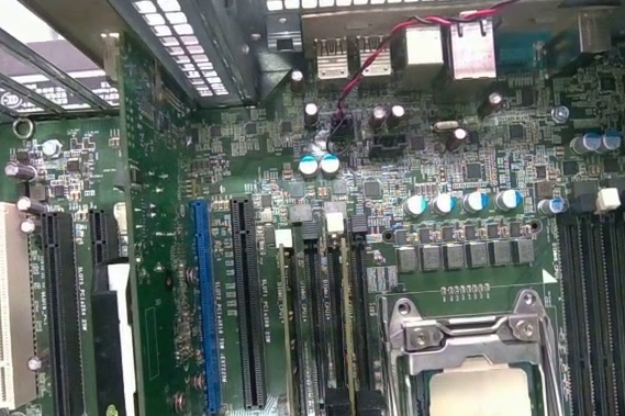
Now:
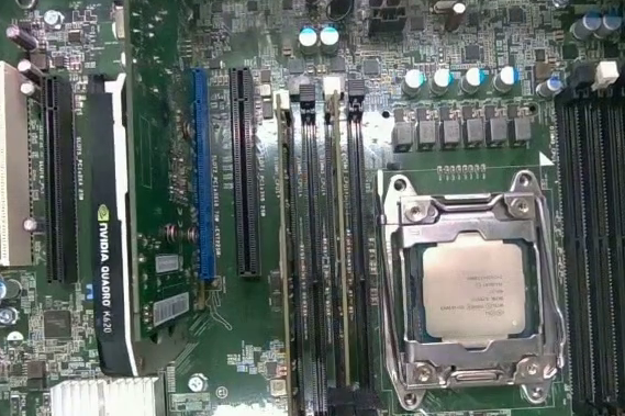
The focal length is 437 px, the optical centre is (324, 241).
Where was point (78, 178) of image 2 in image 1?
[81, 308]
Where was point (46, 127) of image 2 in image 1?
[48, 264]
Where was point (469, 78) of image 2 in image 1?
[471, 202]
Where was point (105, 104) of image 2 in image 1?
[111, 304]
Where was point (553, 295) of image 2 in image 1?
[559, 415]
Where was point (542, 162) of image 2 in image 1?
[545, 280]
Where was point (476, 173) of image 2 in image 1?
[480, 293]
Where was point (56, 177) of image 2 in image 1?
[59, 316]
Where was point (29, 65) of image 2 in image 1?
[28, 202]
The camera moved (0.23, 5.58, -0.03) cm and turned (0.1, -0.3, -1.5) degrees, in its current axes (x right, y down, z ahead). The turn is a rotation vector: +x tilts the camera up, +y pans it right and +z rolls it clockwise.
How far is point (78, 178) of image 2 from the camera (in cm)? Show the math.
In image 1: (81, 308)
Lens distortion: small
With the camera's turn undone = (81, 308) rotated by (-0.1, 0.3, 1.5) degrees = (82, 302)
Parallax in y = 302 - 178 = 124 px
Pixels from centre = 302 - 241 = 61 px
Depth = (focal length · move down - pixels from centre · move ahead) / parallax = (437 · 5.58 - 61 · (-0.03)) / 124 = (2438.46 - (-1.83)) / 124 = 2440.29 / 124 = 19.7 cm
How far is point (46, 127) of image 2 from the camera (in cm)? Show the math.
In image 1: (48, 264)
Lens distortion: small
With the camera's turn undone = (48, 264) rotated by (-0.1, 0.3, 1.5) degrees = (51, 258)
Parallax in y = 258 - 127 = 131 px
Pixels from centre = 258 - 241 = 17 px
Depth = (focal length · move down - pixels from centre · move ahead) / parallax = (437 · 5.58 - 17 · (-0.03)) / 131 = (2438.46 - (-0.51)) / 131 = 2438.97 / 131 = 18.6 cm
